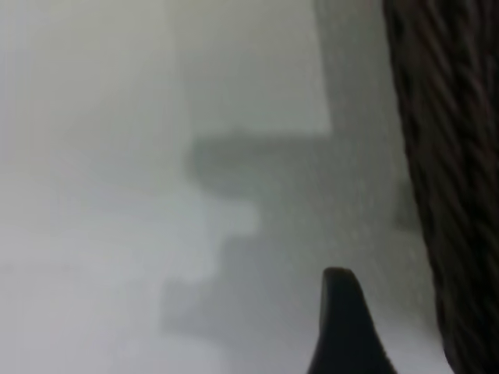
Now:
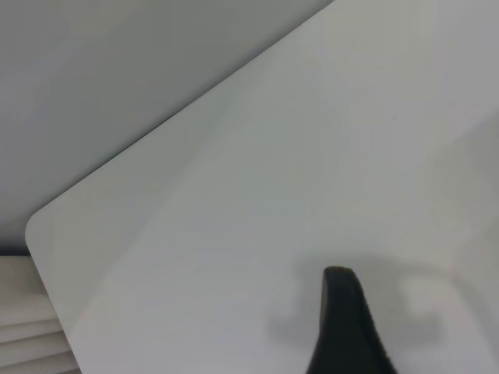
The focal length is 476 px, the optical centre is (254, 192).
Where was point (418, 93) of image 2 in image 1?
out of view
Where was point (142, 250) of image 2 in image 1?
out of view
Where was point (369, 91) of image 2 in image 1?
out of view
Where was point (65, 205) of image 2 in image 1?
out of view
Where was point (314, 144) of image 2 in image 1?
out of view
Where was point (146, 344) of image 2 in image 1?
out of view
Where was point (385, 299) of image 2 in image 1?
[282, 207]
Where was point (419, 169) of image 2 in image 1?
out of view
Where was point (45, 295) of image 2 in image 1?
out of view
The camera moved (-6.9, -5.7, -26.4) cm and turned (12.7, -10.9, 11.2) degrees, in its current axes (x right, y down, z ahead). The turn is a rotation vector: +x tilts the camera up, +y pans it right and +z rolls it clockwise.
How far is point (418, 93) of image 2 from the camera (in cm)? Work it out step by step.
Same point in image 1: out of view, so can't triangulate
Depth ≈ 51.3 cm
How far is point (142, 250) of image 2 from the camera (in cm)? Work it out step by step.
Same point in image 1: out of view, so can't triangulate
Depth ≈ 56.9 cm
